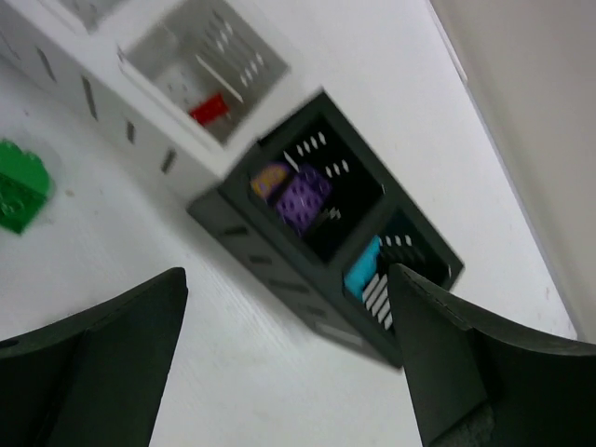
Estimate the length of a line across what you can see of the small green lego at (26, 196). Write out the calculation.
Physical size ≈ 5.4 cm
Endpoints: (26, 152), (26, 227)
Size in pixels = 227 − 152 = 75 px
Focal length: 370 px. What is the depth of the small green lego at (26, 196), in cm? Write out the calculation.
Distance from the camera = focal length × physical size ÷ size in pixels = 370 × 5.4 ÷ 75 = 26.6 cm
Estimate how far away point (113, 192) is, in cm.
31.2
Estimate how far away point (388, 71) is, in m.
0.455
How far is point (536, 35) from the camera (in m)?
0.444
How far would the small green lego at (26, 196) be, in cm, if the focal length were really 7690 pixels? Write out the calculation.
Distance from the camera = focal length × physical size ÷ size in pixels = 7690 × 5.4 ÷ 75 = 553.7 cm
